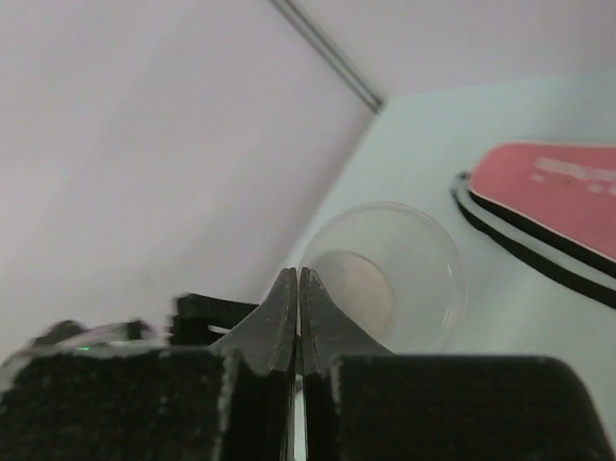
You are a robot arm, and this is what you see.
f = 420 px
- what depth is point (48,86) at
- 67.4 centimeters
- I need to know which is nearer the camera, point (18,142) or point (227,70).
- point (18,142)
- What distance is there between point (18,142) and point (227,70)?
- 38.9 centimeters
